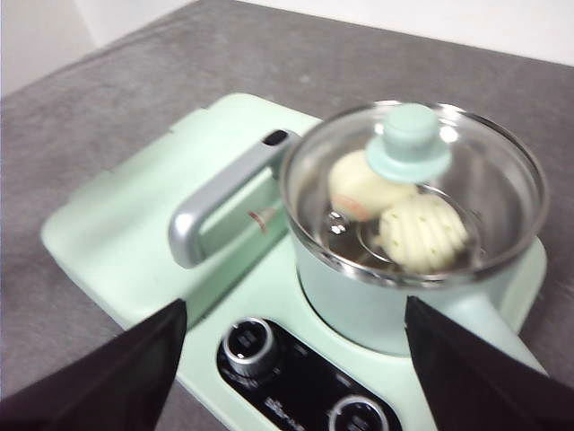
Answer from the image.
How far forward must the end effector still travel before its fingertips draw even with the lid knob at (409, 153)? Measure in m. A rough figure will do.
~0.12 m.
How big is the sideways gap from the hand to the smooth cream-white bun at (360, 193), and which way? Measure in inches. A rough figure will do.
Right: 2 in.
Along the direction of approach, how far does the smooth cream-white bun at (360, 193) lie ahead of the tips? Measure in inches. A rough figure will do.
~7 in.
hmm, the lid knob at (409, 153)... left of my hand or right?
Right.
